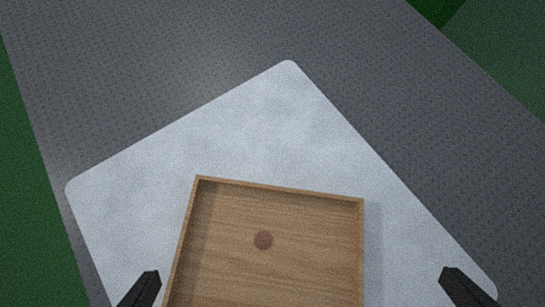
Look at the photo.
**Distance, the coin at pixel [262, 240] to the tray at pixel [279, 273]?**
46 mm

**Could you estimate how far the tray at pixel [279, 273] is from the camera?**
289 mm

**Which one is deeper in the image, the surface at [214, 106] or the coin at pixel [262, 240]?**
The surface at [214, 106]

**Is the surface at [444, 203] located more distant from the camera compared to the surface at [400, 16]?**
No

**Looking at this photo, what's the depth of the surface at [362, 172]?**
341 mm

